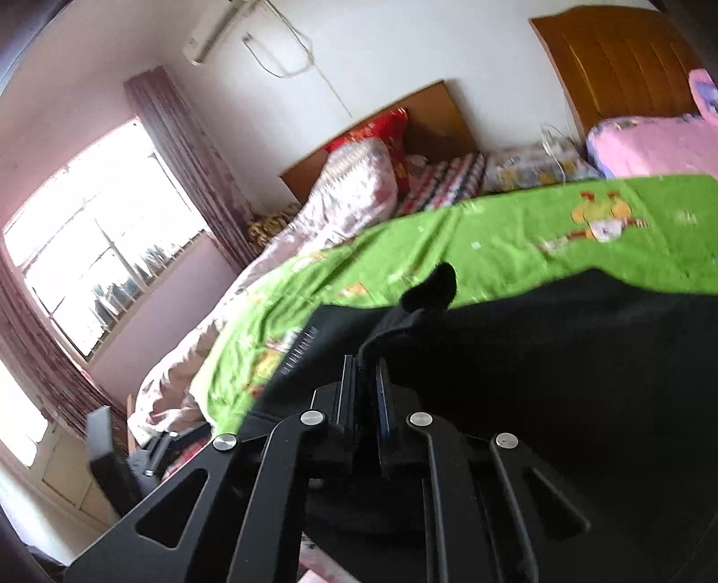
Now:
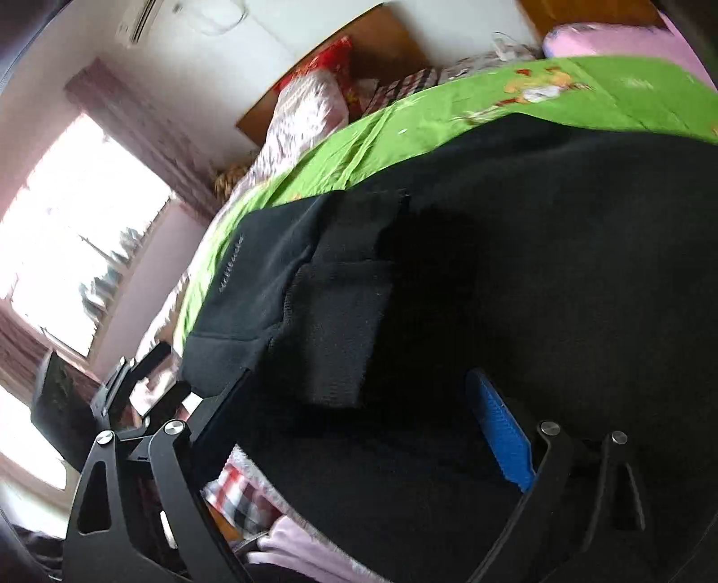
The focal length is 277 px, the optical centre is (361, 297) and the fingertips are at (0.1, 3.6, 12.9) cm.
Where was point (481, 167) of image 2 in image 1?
[569, 326]
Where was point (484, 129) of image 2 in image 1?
[569, 282]
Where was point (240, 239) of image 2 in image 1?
[312, 331]
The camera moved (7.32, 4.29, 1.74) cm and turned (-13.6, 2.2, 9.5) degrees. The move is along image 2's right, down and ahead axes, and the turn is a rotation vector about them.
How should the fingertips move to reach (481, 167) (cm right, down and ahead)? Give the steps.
In image 1: (569, 326)
Lens distortion: too large to triangulate
Depth by eye ≈ 16.3 cm
Right of the camera ≈ 8.3 cm
Down from the camera ≈ -9.0 cm
Offset = (right, down, depth) - fingertips = (8.3, -9.0, 16.3) - (0.1, 3.6, 12.9) = (8.2, -12.6, 3.4) cm
Is that point where the fingertips would close? no
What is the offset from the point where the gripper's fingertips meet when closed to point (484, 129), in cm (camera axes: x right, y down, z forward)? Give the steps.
In image 1: (569, 282)
Lens distortion: too large to triangulate
Depth by eye ≈ 17.2 cm
Right of the camera ≈ 9.6 cm
Down from the camera ≈ -13.1 cm
Offset = (right, down, depth) - fingertips = (9.6, -13.1, 17.2) - (0.1, 3.6, 12.9) = (9.5, -16.7, 4.3) cm
Is that point where the fingertips would close? no
